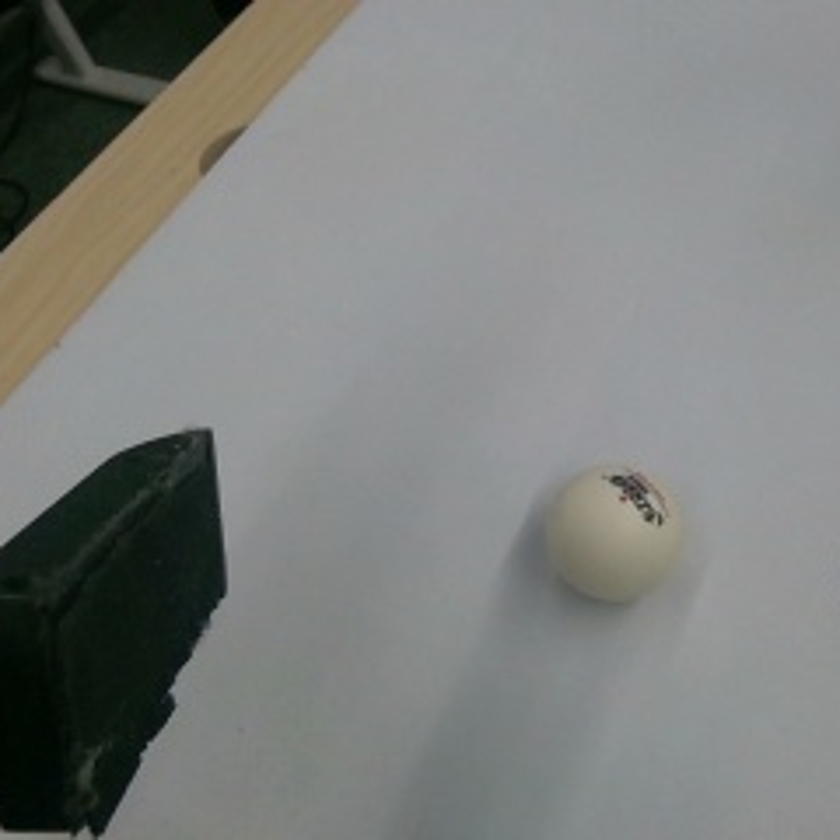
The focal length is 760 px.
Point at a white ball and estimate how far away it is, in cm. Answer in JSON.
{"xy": [614, 516], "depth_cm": 21.5}
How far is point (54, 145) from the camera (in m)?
1.639
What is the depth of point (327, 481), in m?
0.281
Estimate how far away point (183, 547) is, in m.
0.082
